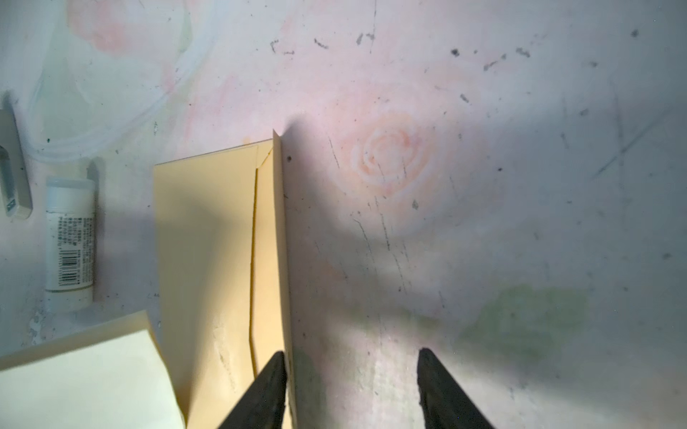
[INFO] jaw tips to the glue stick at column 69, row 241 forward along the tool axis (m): 0.100
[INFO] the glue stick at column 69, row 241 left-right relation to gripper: left
